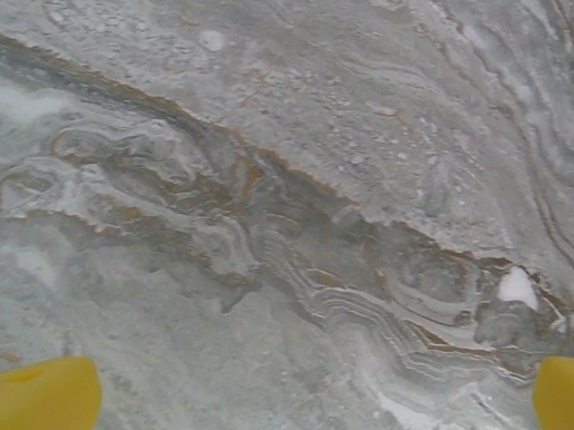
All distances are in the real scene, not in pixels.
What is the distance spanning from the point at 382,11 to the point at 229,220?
133 mm

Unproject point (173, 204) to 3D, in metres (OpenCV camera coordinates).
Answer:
(-0.044, -0.004, 0.174)

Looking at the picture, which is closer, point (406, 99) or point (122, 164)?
point (122, 164)

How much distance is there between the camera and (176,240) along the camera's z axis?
0.560ft

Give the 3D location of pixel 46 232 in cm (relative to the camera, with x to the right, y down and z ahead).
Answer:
(-8.7, 0.6, 16.2)

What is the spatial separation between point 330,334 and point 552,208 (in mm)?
132

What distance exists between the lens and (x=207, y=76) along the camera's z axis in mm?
189

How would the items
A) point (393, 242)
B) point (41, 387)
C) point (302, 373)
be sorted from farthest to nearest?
1. point (393, 242)
2. point (302, 373)
3. point (41, 387)

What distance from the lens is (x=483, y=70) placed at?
0.732ft

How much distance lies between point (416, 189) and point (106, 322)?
0.14 metres

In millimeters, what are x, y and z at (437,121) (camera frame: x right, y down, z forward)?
(73, -45, 209)

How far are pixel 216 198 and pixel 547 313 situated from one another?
16.1cm

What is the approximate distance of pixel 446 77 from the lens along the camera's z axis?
21.6cm

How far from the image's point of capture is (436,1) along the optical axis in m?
0.23

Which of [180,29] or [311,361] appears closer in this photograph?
[311,361]

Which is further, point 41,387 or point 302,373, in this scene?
point 302,373

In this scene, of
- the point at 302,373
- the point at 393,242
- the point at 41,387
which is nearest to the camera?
the point at 41,387

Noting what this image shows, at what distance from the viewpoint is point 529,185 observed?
213 millimetres

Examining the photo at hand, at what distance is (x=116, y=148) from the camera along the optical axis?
17.4 cm

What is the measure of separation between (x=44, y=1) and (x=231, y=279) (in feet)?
0.45

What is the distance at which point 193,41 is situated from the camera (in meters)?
0.19

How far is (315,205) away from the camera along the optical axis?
7.32 inches
